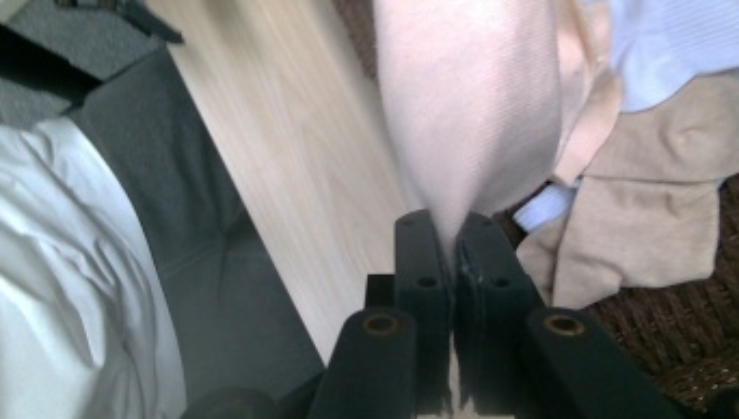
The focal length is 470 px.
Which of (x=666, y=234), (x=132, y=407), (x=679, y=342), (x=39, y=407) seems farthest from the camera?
(x=132, y=407)

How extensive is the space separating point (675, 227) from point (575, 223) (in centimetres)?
5.7

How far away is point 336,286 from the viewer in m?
0.352

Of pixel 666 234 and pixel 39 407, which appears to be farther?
pixel 39 407

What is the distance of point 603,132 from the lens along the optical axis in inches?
10.96

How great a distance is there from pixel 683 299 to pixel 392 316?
29.3cm

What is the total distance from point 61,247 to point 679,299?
18.54 inches

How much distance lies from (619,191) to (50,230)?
0.443m

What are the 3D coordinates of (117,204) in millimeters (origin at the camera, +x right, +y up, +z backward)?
(-232, 5, -451)

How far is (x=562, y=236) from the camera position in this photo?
27.9 cm

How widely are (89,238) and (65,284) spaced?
43mm

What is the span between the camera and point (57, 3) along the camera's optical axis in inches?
11.65

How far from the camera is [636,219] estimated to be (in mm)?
274

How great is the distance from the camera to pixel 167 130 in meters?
0.454

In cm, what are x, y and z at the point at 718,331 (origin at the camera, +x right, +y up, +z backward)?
(22.1, -7.7, -27.9)

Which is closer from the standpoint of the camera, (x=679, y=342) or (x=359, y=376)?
(x=359, y=376)

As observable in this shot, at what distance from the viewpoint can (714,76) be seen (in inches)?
10.03

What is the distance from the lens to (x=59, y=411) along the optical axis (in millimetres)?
364

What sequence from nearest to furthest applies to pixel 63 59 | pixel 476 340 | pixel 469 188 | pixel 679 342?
pixel 476 340
pixel 469 188
pixel 679 342
pixel 63 59

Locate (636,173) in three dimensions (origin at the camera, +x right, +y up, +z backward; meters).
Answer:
(0.159, 0.021, -0.269)

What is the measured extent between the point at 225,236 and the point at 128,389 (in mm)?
167

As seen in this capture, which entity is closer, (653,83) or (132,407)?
(653,83)

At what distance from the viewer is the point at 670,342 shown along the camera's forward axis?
11.29 inches
